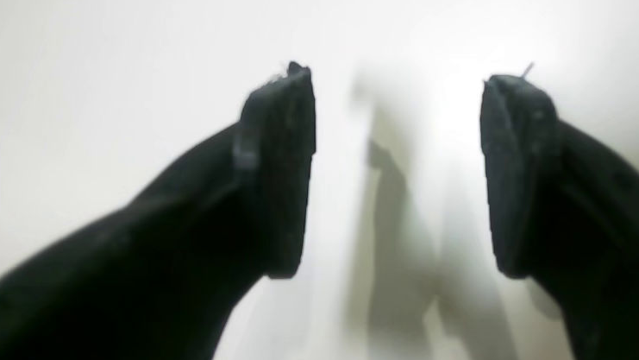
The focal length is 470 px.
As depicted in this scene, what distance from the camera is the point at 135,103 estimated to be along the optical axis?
0.212m

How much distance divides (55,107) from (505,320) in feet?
0.705

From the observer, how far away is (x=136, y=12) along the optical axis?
0.213 metres

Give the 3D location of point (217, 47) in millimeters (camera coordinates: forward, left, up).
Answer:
(192, 39, 53)

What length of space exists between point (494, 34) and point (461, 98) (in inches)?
0.89

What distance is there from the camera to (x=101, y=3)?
0.733 ft

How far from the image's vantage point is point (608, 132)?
12.3 cm

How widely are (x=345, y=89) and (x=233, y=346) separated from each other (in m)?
0.106

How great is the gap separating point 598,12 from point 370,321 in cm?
12.3

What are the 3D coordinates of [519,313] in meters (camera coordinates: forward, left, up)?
(0.139, -0.061, -0.041)

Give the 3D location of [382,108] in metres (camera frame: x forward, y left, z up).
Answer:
(0.158, -0.022, 0.024)

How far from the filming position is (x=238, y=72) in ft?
0.613

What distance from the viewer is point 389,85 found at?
156 mm

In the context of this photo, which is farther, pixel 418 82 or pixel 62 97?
pixel 62 97

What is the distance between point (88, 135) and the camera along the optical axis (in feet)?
0.741

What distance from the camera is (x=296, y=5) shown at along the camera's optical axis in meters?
0.174

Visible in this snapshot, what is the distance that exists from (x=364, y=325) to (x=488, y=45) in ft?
0.336

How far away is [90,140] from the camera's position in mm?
225

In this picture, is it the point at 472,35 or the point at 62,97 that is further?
the point at 62,97

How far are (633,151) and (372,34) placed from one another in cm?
9.1
